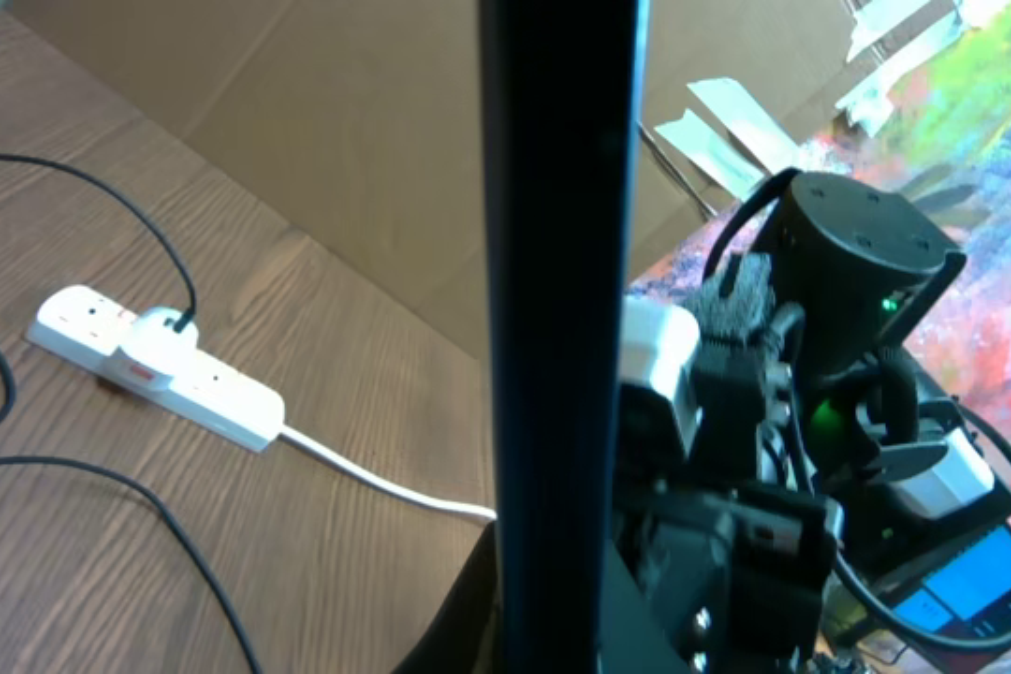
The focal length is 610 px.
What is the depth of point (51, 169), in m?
0.59
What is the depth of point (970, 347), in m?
1.15
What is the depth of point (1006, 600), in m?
1.36
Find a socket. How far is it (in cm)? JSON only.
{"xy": [229, 403], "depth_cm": 54.1}
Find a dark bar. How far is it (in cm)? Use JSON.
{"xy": [562, 49], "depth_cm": 4.1}
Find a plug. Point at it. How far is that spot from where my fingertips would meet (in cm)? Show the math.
Where the fingertips would meet: at (547, 553), depth ≈ 9.5 cm
Plug: at (150, 358), depth ≈ 47.9 cm
Ahead = object depth - fingertip depth = 47.9 - 9.5 = 38.4 cm
Right of the fingertips ≈ -31.9 cm
Down from the fingertips ≈ -1.8 cm
Total distance = √(ahead² + right² + down²) = √(38.4² + (-31.9)² + (-1.8)²) = 50.0 cm
